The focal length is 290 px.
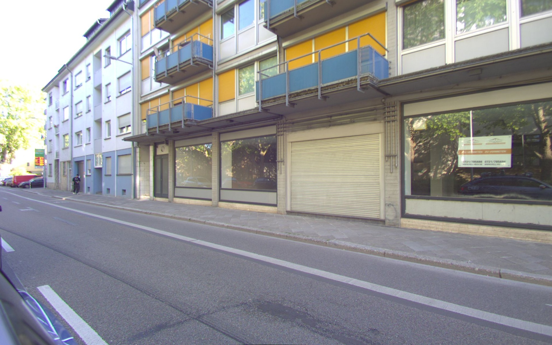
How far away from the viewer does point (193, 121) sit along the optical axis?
41.1 ft

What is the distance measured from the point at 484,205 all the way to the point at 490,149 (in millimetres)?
1260

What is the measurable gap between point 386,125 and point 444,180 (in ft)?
18.8

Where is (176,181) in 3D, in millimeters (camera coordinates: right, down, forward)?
(-5271, 558, 15931)

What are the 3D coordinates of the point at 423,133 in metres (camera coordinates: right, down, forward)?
(6.37, -1.57, 12.07)

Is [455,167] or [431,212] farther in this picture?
[455,167]

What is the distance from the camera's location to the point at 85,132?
26.1 metres

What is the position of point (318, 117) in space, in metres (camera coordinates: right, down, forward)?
(1.57, -1.74, 9.53)

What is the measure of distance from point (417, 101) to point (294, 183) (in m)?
4.63

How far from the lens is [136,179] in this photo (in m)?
18.6

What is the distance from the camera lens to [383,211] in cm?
812

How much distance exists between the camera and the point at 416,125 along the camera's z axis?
907 centimetres

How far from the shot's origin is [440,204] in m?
7.20

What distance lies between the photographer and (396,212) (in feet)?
25.7

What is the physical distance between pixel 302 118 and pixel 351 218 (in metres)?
3.69

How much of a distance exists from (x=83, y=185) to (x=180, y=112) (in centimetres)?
2085

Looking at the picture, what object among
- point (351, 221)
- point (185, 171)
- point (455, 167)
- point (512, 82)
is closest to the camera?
point (512, 82)

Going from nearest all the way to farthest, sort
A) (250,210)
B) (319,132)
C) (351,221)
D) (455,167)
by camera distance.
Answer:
(351,221) < (319,132) < (250,210) < (455,167)

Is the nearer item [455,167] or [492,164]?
[492,164]

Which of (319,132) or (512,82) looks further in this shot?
(319,132)

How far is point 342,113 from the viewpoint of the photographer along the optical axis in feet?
28.9

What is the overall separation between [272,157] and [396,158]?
1453 centimetres

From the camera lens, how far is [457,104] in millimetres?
6982
